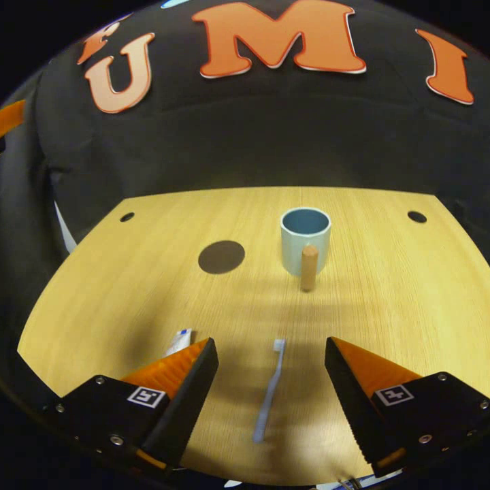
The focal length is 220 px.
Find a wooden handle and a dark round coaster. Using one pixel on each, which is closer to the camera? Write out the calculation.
Wooden handle: pixel (309, 268), depth ≈ 29.8 cm
Dark round coaster: pixel (220, 257), depth ≈ 41.6 cm
Compare the depths: 29.8 < 41.6
Closer to the camera: wooden handle
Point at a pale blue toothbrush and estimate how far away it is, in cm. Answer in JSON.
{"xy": [266, 401], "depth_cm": 20.5}
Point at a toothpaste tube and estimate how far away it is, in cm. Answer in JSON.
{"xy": [182, 337], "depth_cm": 26.6}
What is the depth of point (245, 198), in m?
0.592
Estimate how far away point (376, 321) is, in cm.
27.4
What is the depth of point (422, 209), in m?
0.480
